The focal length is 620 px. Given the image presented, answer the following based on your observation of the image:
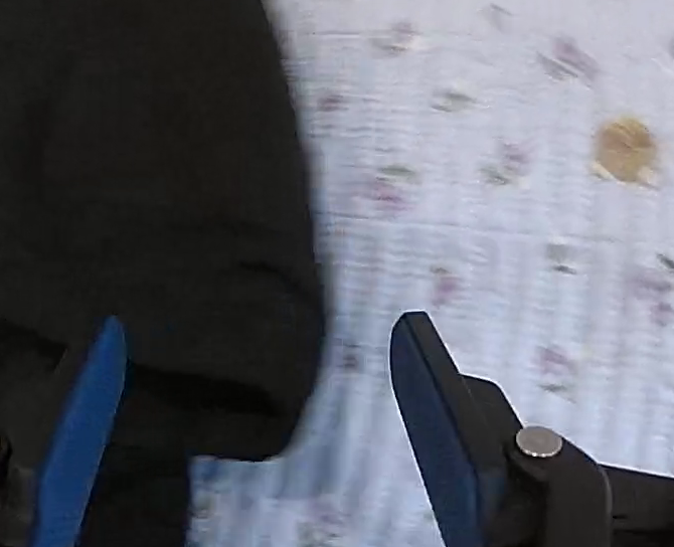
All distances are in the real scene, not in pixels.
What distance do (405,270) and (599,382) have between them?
6.2 cm

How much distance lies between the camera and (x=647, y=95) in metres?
0.163

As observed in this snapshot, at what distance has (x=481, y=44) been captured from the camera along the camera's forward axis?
0.178 meters

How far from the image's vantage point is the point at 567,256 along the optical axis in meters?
0.161

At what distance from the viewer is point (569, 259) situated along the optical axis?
16.1cm

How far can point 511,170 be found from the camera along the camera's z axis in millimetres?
169

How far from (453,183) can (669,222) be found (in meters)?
0.065

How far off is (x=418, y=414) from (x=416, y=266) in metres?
0.075

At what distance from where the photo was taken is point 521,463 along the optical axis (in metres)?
0.079

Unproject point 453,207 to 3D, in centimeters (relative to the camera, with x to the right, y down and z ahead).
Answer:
(3.3, -1.8, 17.2)

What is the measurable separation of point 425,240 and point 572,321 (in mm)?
47

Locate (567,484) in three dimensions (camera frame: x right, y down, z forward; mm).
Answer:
(31, 28, 74)

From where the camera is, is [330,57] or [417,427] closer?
[417,427]

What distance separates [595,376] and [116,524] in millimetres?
137

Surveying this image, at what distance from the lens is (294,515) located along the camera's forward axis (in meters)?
0.164

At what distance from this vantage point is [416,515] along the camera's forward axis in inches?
6.19

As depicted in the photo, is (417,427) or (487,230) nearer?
(417,427)

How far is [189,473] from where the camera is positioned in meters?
0.173

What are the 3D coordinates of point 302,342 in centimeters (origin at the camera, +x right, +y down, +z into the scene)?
(-0.9, 1.8, 16.2)

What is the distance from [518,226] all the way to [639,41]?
0.235 feet
